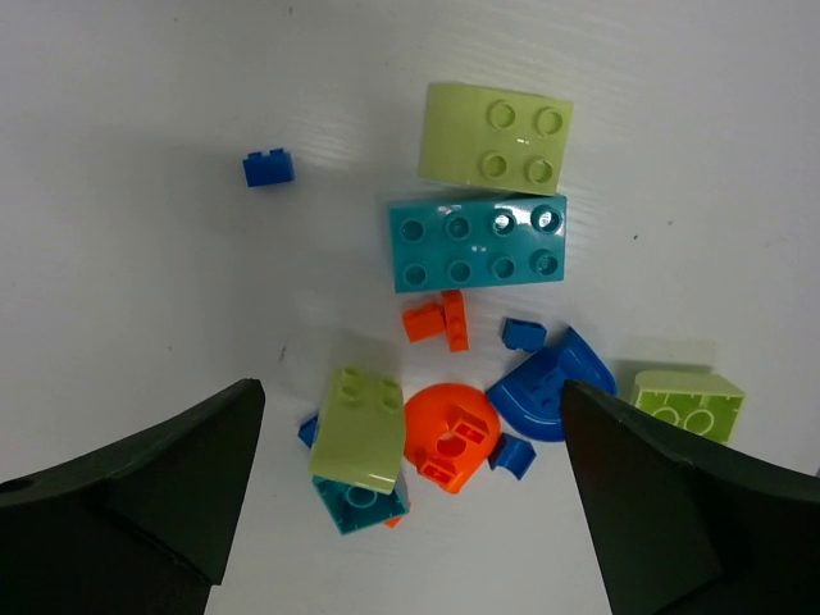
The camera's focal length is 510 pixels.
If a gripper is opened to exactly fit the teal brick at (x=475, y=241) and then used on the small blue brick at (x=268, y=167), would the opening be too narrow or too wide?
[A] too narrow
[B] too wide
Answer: [B]
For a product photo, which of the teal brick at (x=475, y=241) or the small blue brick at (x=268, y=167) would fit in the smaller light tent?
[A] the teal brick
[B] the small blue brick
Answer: [B]
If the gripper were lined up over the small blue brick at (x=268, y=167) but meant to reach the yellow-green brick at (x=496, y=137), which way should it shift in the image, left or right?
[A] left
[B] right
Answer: [B]
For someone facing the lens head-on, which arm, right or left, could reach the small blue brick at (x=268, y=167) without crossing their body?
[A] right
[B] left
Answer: [A]
